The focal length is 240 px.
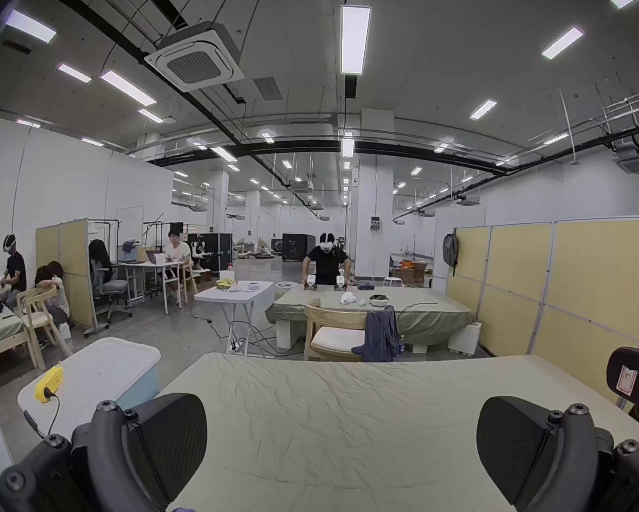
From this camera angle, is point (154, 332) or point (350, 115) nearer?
point (154, 332)

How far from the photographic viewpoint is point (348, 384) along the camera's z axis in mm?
933

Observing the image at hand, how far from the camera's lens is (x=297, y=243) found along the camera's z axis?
8848mm

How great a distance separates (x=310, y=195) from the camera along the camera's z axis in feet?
28.415

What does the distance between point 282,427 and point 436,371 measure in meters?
0.786

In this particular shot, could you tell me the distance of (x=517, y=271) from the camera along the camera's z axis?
5.620 ft

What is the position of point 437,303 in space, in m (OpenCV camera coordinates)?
(1.249, 0.494, 2.308)

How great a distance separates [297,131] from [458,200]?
681.7cm

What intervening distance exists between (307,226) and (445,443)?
837.8 cm

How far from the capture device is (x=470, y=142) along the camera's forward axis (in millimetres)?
6870

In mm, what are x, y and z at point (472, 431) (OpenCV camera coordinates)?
(511, 594, 555)

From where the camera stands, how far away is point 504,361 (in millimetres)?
1008

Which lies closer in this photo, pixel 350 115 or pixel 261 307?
pixel 261 307

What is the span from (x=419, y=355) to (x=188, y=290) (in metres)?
4.094

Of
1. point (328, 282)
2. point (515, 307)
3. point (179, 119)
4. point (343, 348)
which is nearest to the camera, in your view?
point (343, 348)

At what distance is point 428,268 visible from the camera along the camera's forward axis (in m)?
6.796

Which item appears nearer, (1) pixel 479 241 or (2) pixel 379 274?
(1) pixel 479 241

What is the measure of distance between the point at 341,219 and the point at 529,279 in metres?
7.167

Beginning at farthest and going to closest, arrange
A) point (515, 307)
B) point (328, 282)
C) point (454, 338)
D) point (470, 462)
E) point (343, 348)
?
point (328, 282) > point (454, 338) > point (515, 307) > point (343, 348) > point (470, 462)

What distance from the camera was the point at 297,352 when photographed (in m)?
2.250

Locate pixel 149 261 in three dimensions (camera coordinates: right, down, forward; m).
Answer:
(-2.691, 0.032, 3.247)

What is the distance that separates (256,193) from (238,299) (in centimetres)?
785.2

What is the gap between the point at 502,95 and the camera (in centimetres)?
404.7
